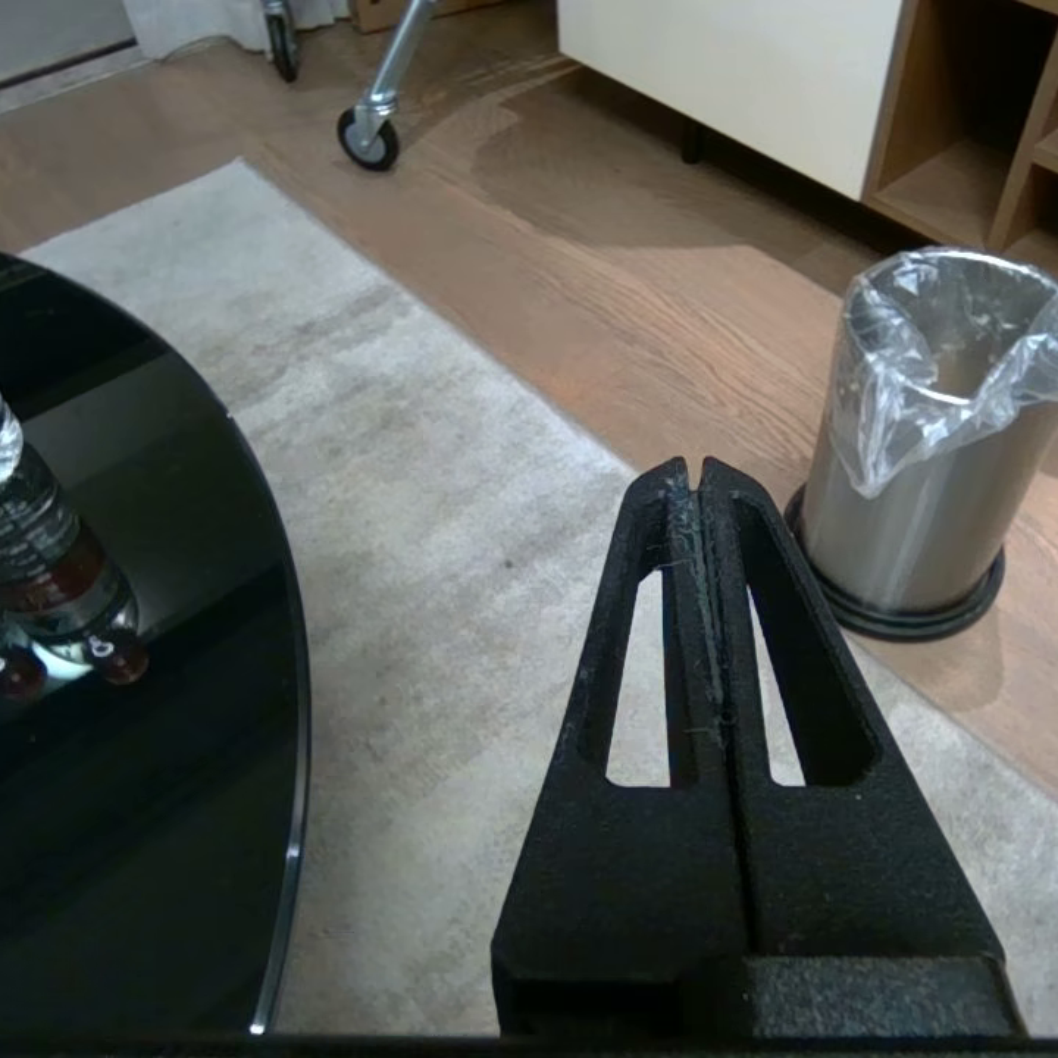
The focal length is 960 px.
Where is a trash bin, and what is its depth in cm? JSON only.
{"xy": [973, 347], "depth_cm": 86.8}
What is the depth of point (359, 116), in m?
1.454
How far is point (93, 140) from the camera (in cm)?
161.4
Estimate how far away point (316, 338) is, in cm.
125.2
